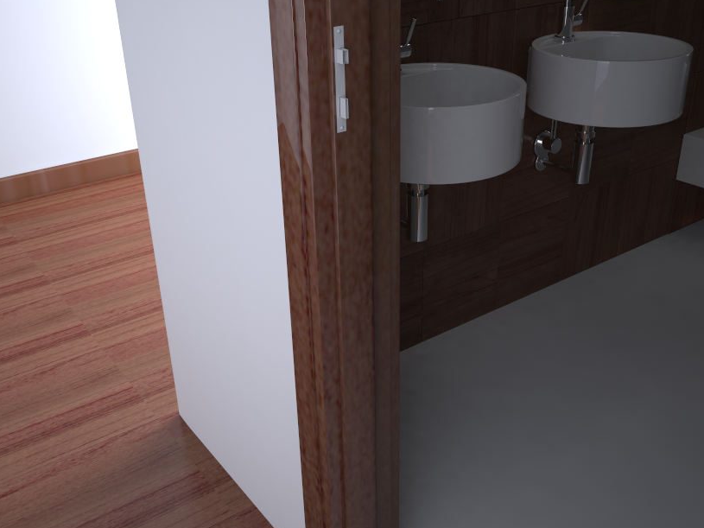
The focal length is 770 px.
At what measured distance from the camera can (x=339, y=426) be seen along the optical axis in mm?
1242

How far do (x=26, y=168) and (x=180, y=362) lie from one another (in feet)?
6.62

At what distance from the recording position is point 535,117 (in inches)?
90.4

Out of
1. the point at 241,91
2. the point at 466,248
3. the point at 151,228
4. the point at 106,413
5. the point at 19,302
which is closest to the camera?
the point at 241,91

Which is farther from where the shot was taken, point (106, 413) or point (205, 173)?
point (106, 413)

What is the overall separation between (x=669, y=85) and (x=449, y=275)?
0.81 metres

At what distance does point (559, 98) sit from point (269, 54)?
1093 mm

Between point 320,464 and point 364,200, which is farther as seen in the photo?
point 320,464

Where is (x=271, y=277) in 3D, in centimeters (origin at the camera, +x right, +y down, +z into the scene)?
(-14, 2, 134)

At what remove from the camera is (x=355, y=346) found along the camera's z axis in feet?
3.87

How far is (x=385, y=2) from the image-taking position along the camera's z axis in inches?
40.2

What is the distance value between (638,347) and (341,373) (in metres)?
1.42

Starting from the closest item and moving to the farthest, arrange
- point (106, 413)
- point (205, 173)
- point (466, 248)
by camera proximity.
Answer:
point (205, 173), point (106, 413), point (466, 248)

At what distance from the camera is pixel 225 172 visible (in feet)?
4.50

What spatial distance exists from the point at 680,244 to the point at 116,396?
2.11 m

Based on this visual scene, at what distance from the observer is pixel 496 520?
5.61 ft

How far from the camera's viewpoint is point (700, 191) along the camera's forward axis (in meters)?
3.03

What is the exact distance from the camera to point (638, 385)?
84.2 inches

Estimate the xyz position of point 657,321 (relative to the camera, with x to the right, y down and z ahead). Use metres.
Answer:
(0.97, 0.18, 2.44)

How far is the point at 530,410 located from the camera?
6.73ft

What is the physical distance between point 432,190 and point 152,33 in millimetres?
946

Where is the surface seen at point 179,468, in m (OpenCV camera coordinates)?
(-0.42, 0.50, 1.88)

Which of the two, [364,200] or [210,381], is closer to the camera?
[364,200]
